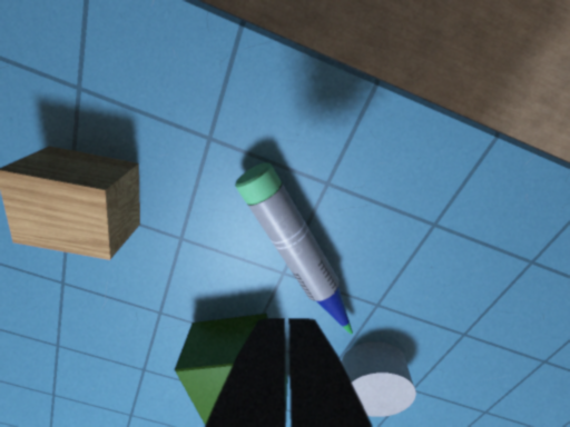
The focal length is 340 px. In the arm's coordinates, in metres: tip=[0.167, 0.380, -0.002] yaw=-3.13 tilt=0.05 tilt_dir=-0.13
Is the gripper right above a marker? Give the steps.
Marker: pixel (292, 238)
Where the gripper would land: (291, 233)
Gap right in the image ≈ 0.000 m
Gap up in the image ≈ -0.002 m
Image right, in the arm's axes = (cos(yaw), sin(yaw)) = (cos(-3.13), sin(-3.13)) = (-1.000, -0.012)
Image up, in the arm's axes = (-sin(yaw), cos(yaw)) = (0.012, -1.000)
Move = gap right × image right + gap up × image up = 0.000 × (-1.000, -0.012) + (-0.002) × (0.012, -1.000) = (0.000, 0.002) m
Target = tip + move = (0.167, 0.380) + (0.000, 0.002) = (0.167, 0.382) m
Length of the move = √(0.000² + 0.002²) = 0.002 m
Lined up (within 0.02 m)? 0.002 < 0.02, so yes
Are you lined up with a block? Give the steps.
Block: pixel (213, 358)
Where the gripper would land: (291, 233)
Gap right in the image ≈ -0.042 m
Gap up in the image ≈ -0.071 m
Image right, in the arm's axes = (cos(yaw), sin(yaw)) = (cos(-3.13), sin(-3.13)) = (-1.000, -0.012)
Image up, in the arm's axes = (-sin(yaw), cos(yaw)) = (0.012, -1.000)
Move = gap right × image right + gap up × image up = -0.042 × (-1.000, -0.012) + (-0.071) × (0.012, -1.000) = (0.041, 0.072) m
Target = tip + move = (0.167, 0.380) + (0.041, 0.072) = (0.208, 0.452) m
Length of the move = √(0.041² + 0.072²) = 0.083 m
Lined up (within 0.02 m)? 0.083 ≥ 0.02, so no
